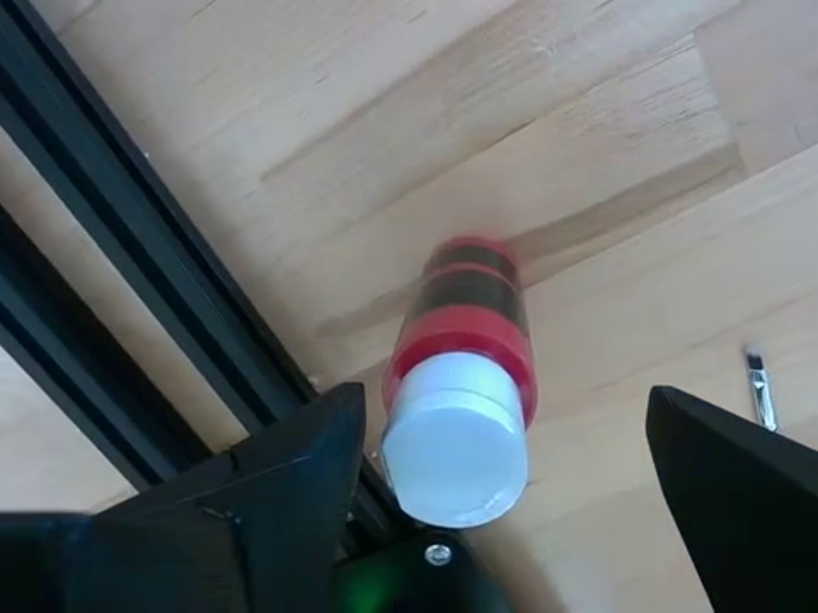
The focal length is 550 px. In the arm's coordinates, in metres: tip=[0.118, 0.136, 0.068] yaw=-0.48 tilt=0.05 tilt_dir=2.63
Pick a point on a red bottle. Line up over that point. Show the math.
Red bottle: pixel (460, 395)
Spot straight below the gripper: (504, 408)
Offset right in the picture ~ -0.008 m
Offset up in the picture ~ 0.007 m
Picture right, in the arm's axes = (cos(yaw), sin(yaw)) = (cos(-0.48), sin(-0.48)) = (0.887, -0.462)
Picture up, in the arm's axes = (-sin(yaw), cos(yaw)) = (0.462, 0.887)
Move = offset right * picture right + offset up * picture up = -0.008 * (0.887, -0.462) + 0.007 * (0.462, 0.887) = (-0.004, 0.010) m
New position = tip + move = (0.118, 0.136) + (-0.004, 0.010) = (0.114, 0.146) m
Distance to move = sqrt((-0.004)**2 + 0.010**2) = 0.011 m
Lined up already (within 0.02 m)? 0.011 < 0.02, so yes
